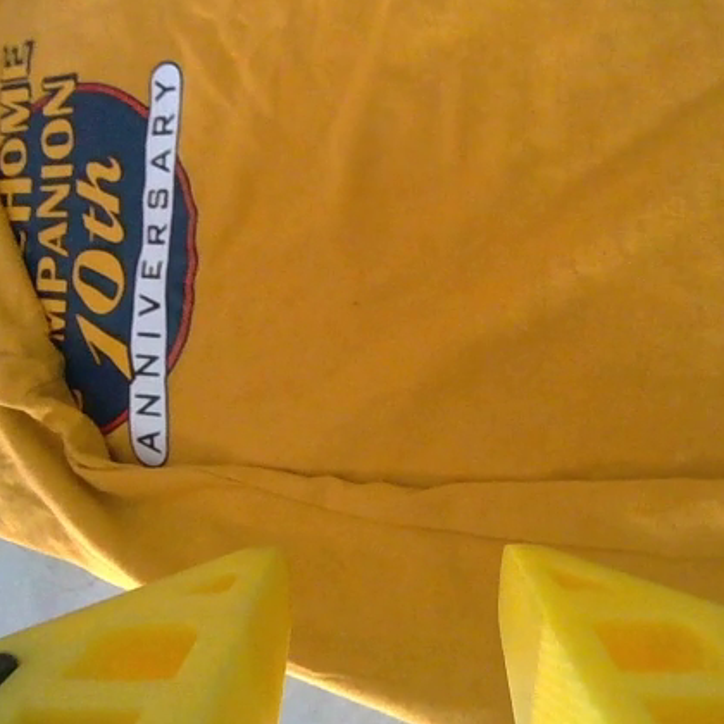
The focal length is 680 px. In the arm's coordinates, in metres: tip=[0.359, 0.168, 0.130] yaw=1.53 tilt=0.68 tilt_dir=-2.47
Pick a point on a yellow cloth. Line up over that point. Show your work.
Yellow cloth: at (549, 245)
Going straight down, the gripper lands at: (577, 460)
Offset right in the picture ≈ -0.007 m
Offset up in the picture ≈ 0.062 m
Picture right, in the arm's axes = (cos(yaw), sin(yaw)) = (cos(1.53), sin(1.53)) = (0.041, 0.999)
Picture up, in the arm's axes = (-sin(yaw), cos(yaw)) = (-0.999, 0.041)
Move = offset right × picture right + offset up × picture up = -0.007 × (0.041, 0.999) + 0.062 × (-0.999, 0.041) = (-0.062, -0.004) m
Goal = tip + move = (0.359, 0.168) + (-0.062, -0.004) = (0.297, 0.164) m
Length of the move = √((-0.062)² + (-0.004)²) = 0.062 m
Lined up already (within 0.02 m)? 0.062 ≥ 0.02, so no
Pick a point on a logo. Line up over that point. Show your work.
Logo: at (88, 173)
Going straight down, the gripper lands at: (577, 460)
Offset right in the picture ≈ -0.210 m
Offset up in the picture ≈ 0.113 m
Picture right, in the arm's axes = (cos(yaw), sin(yaw)) = (cos(1.53), sin(1.53)) = (0.041, 0.999)
Picture up, in the arm's axes = (-sin(yaw), cos(yaw)) = (-0.999, 0.041)
Move = offset right × picture right + offset up × picture up = -0.210 × (0.041, 0.999) + 0.113 × (-0.999, 0.041) = (-0.121, -0.205) m
Goal = tip + move = (0.359, 0.168) + (-0.121, -0.205) = (0.238, -0.037) m
Length of the move = √((-0.121)² + (-0.205)²) = 0.238 m
Lined up already (within 0.02 m)? 0.238 ≥ 0.02, so no
